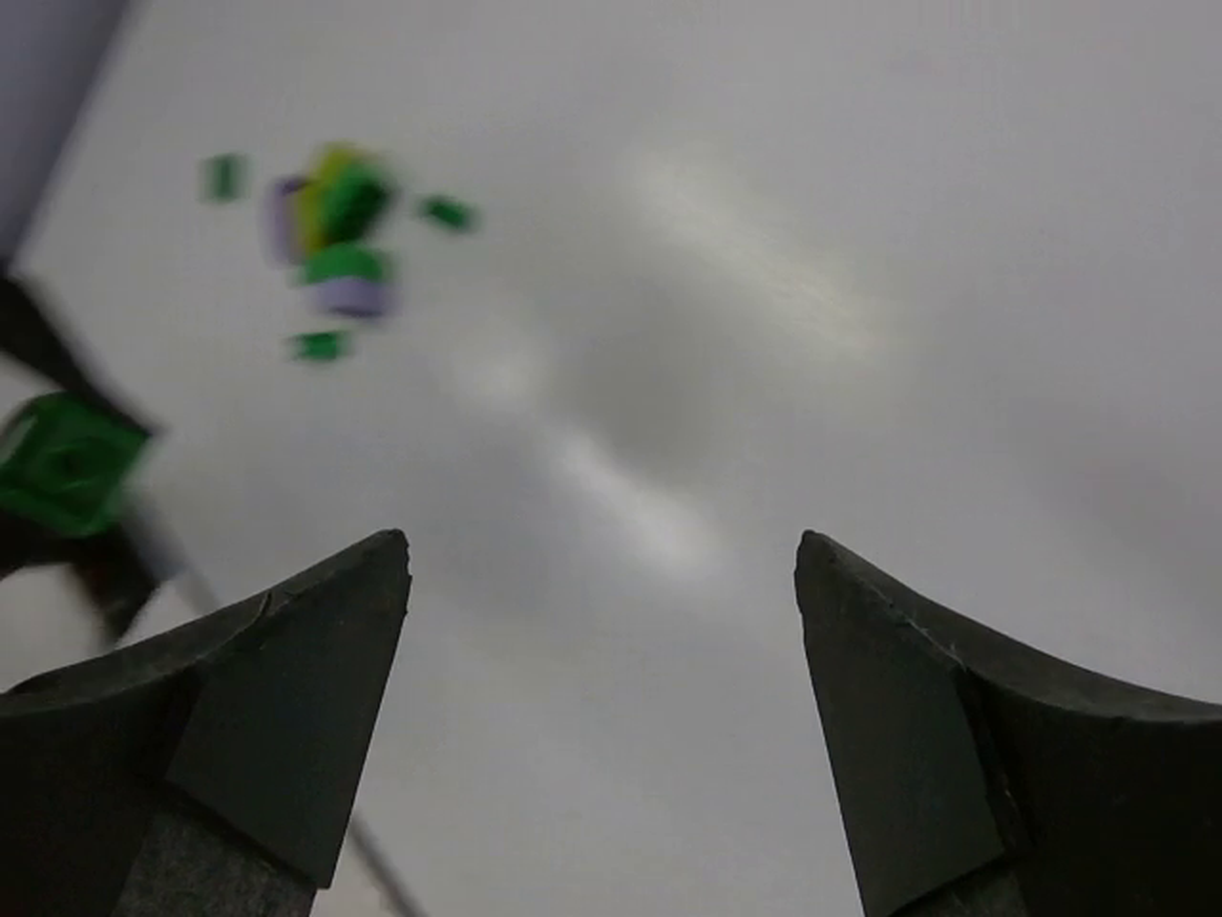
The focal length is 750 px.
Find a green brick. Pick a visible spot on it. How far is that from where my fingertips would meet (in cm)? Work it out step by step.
Where the fingertips would meet: pixel (599, 547), depth ≈ 14.9 cm
Green brick: pixel (69, 457), depth ≈ 22.7 cm
Forward = object depth - fingertip depth = 22.7 - 14.9 = 7.8 cm
Right of the fingertips ≈ -16.5 cm
Down from the fingertips ≈ -1.7 cm
Total distance = √(forward² + right² + down²) = √(7.8² + (-16.5)² + (-1.7)²) = 18.3 cm
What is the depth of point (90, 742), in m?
0.063
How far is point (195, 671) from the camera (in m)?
0.079
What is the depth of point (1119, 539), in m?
0.310
